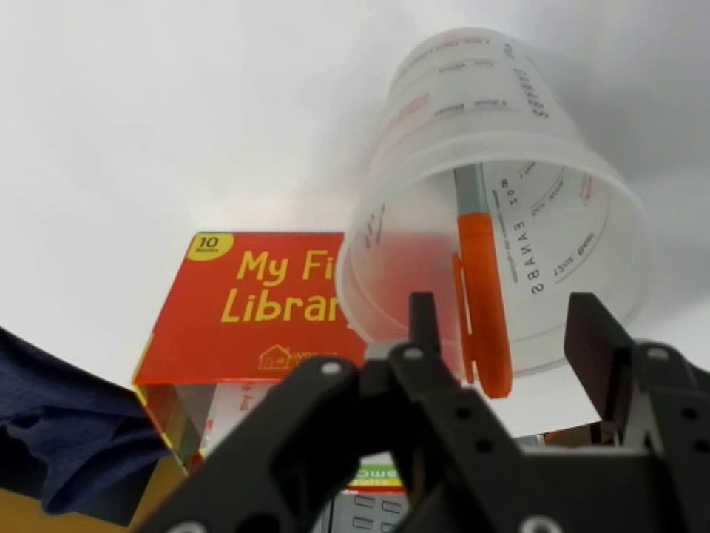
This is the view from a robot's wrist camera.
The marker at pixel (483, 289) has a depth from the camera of 18.0 cm.
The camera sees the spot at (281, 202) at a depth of 28.4 cm.
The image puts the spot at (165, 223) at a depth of 30.0 cm.
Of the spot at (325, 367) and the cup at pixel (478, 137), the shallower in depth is the spot at (325, 367).
